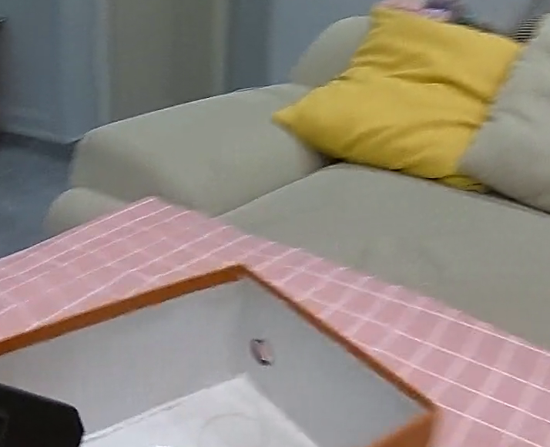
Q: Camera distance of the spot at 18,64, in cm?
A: About 242.8 cm from the camera.
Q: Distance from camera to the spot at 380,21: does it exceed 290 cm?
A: nope
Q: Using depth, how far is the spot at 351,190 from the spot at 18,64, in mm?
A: The distance is about 2112 mm.
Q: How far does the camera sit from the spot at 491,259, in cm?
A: 72.7 cm or so.
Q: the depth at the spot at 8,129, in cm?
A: 260.8 cm, roughly.
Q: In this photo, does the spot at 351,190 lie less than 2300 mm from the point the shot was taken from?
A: yep
